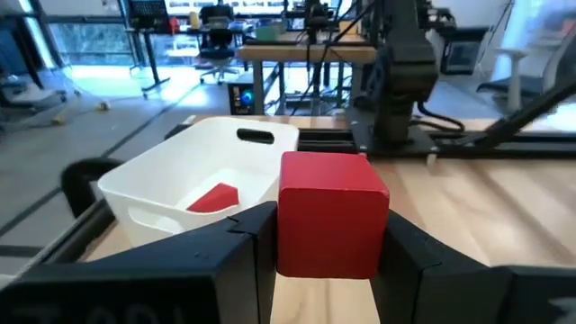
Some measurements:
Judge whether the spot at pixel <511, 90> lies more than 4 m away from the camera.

No

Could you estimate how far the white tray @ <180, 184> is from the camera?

~0.35 m

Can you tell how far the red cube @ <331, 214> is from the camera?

~0.08 m

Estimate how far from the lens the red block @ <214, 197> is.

~0.31 m

